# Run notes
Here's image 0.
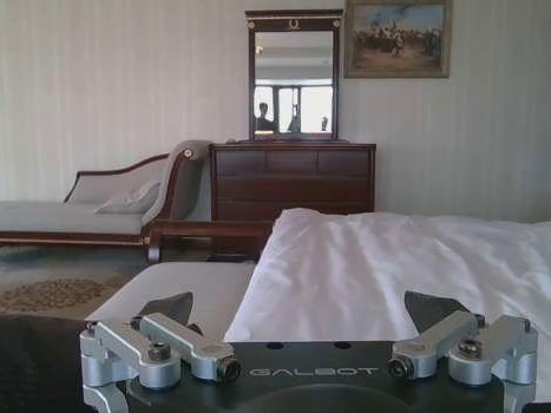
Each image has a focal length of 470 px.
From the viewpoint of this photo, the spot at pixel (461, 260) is 1.1 m away.
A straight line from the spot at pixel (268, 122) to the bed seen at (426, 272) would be 2.7 m long.
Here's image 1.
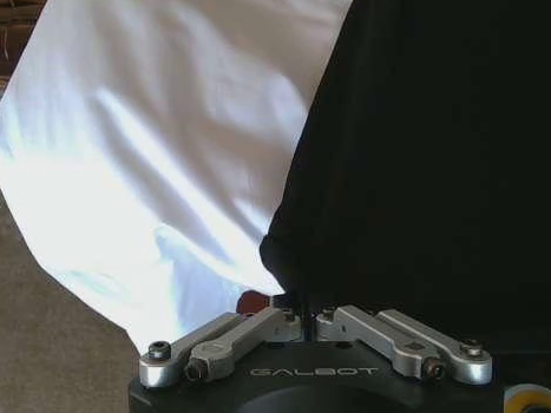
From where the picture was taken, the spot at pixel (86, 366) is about 0.8 m away.
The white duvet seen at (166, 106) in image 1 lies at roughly 0.3 m from the camera.
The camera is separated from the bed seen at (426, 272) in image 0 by 1.0 m.
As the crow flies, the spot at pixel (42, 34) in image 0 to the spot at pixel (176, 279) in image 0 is 2.9 m.
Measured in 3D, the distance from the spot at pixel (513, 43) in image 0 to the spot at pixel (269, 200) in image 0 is 2.1 m.
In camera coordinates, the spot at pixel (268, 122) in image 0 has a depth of 3.5 m.
